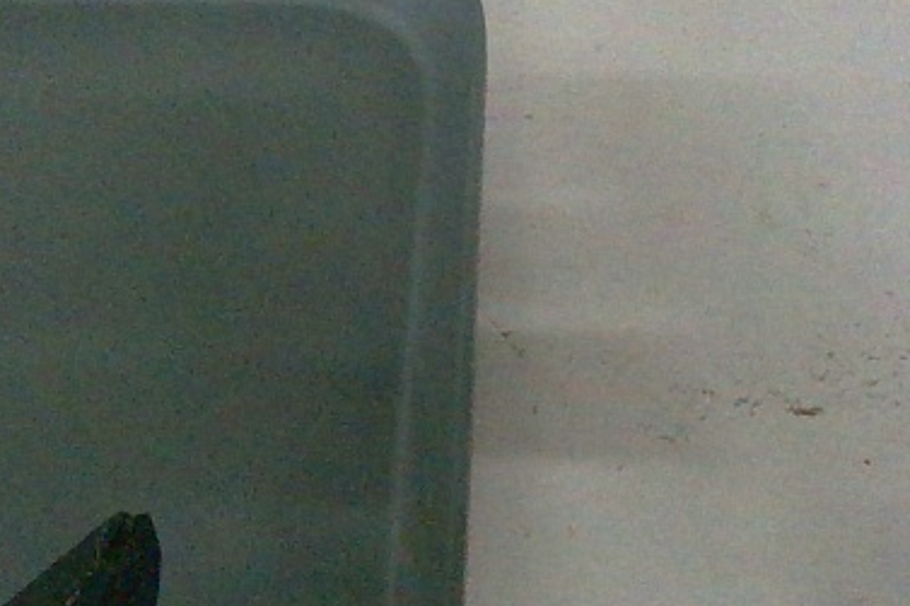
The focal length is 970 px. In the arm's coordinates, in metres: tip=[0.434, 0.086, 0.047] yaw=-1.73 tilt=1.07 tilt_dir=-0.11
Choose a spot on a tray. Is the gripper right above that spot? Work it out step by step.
Tray: at (76, 191)
Going straight down, the gripper lands at: (544, 592)
Offset right in the picture ≈ -0.074 m
Offset up in the picture ≈ 0.066 m
Picture right, in the arm's axes = (cos(yaw), sin(yaw)) = (cos(-1.73), sin(-1.73)) = (-0.159, -0.987)
Picture up, in the arm's axes = (-sin(yaw), cos(yaw)) = (0.987, -0.159)
Move = offset right · picture right + offset up · picture up = -0.074 · (-0.159, -0.987) + 0.066 · (0.987, -0.159) = (0.077, 0.063) m
Goal = tip + move = (0.434, 0.086) + (0.077, 0.063) = (0.511, 0.149) m
Length of the move = √(0.077² + 0.063²) = 0.099 m
Lined up (within 0.02 m)? 0.099 ≥ 0.02, so no
